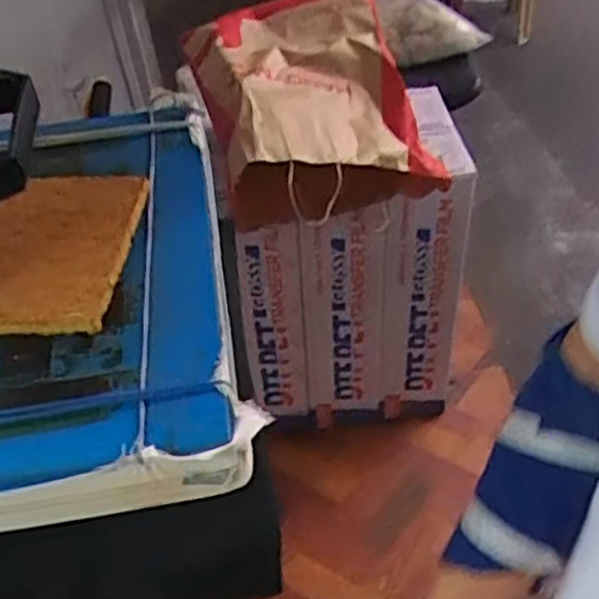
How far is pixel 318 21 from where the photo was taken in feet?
4.240

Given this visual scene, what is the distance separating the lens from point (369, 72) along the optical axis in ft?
4.109

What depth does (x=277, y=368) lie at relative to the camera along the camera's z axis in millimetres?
1590

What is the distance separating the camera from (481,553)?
1.628 ft

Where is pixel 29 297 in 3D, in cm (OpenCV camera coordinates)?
(-18.8, -0.1, 54.2)

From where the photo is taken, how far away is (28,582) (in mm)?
539

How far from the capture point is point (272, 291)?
1442mm

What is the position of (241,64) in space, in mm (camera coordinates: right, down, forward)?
(-88, -356, 1203)

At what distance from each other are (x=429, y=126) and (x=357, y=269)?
0.288 metres

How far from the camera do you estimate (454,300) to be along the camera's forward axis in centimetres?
154.5

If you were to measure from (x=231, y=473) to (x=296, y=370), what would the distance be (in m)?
1.137

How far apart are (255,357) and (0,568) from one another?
104.6cm

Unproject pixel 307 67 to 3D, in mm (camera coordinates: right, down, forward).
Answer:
(14, -356, 1218)

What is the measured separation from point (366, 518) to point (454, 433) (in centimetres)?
29.9

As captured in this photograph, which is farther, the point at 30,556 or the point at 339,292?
the point at 339,292

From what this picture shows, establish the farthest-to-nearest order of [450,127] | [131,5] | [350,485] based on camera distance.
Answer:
1. [131,5]
2. [350,485]
3. [450,127]

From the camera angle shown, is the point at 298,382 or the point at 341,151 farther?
the point at 298,382

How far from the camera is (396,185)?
1.183 m

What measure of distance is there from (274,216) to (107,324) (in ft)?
2.155

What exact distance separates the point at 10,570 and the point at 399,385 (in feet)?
4.018

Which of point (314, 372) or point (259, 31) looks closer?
point (259, 31)

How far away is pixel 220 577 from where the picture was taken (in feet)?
1.877

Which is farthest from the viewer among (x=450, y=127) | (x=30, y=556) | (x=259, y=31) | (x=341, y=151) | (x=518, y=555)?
(x=450, y=127)
